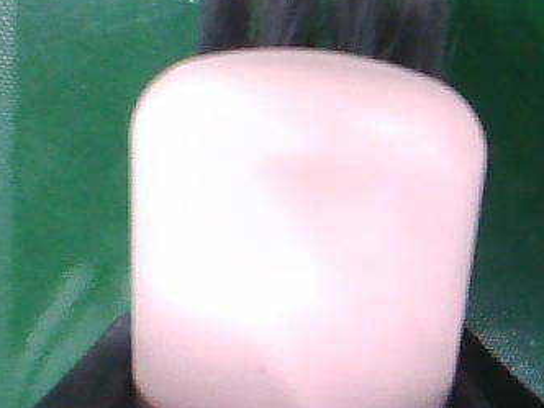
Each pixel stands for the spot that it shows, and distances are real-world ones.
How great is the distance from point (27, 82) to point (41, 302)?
2.29 inches

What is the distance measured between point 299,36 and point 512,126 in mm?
57

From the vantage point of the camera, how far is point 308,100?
0.09 meters

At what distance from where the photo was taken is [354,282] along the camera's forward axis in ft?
0.31

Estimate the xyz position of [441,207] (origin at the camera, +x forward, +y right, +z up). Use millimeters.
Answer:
(95, 20, 0)

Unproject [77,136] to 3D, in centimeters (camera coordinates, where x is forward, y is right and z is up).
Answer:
(19.0, -4.5, 1.6)

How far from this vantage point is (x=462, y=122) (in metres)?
0.10

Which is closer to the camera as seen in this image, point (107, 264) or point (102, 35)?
point (102, 35)

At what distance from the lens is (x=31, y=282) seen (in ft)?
0.68

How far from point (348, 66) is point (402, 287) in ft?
0.09

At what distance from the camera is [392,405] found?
101 millimetres

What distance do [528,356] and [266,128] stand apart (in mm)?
136

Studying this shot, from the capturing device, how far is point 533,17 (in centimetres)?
16.7

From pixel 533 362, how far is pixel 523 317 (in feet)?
0.04

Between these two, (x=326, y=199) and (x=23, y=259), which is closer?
(x=326, y=199)

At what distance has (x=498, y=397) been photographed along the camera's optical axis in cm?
9.6

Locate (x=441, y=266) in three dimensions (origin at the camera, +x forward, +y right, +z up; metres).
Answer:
(0.098, 0.020, -0.007)

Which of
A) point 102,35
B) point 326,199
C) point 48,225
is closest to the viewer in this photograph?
point 326,199

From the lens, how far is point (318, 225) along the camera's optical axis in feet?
0.30

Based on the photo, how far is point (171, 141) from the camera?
9.5 centimetres

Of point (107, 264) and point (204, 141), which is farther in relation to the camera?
point (107, 264)

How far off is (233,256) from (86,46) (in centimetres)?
10.2

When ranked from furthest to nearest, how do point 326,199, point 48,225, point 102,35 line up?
1. point 48,225
2. point 102,35
3. point 326,199
